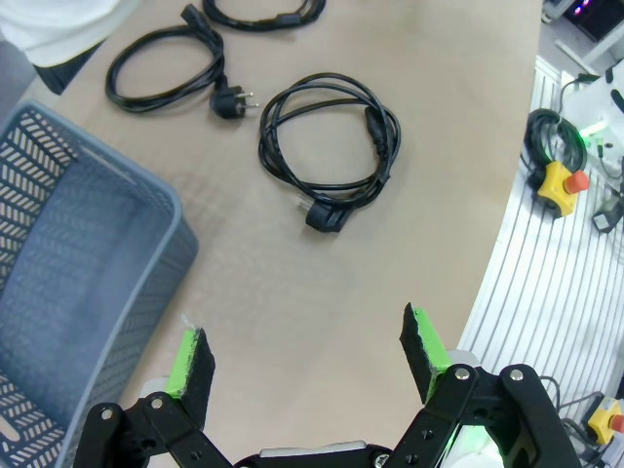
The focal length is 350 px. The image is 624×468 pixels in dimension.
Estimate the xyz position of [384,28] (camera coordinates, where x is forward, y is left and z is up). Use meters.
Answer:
(0.441, -0.104, 0.304)

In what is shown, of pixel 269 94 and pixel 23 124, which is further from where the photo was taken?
pixel 269 94

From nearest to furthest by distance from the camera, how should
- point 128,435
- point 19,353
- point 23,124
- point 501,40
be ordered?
point 128,435 < point 23,124 < point 19,353 < point 501,40

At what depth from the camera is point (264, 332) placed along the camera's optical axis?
351mm

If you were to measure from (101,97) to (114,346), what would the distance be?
1.080 feet

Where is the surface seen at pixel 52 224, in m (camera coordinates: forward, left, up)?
(0.340, 0.309, 0.017)

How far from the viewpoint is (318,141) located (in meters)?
0.395

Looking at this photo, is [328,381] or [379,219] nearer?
[328,381]

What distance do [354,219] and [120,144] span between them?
0.289m

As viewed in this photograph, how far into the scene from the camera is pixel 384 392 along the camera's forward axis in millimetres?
352

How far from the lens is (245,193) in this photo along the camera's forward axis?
0.375m

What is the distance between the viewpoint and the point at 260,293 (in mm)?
358

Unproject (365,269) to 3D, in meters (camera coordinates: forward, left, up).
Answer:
(0.374, -0.056, -0.032)

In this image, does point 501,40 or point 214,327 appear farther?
point 501,40

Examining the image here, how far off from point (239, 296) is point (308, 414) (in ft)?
0.473

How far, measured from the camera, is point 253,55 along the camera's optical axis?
16.06 inches

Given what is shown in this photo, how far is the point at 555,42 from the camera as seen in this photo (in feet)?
5.224

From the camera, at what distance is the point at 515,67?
463 millimetres

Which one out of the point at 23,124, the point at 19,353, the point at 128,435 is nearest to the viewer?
the point at 128,435

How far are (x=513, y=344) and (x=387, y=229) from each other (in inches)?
14.06

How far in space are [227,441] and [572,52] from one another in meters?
2.615

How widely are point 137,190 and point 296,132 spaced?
0.188 m

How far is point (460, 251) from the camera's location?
39.1 cm
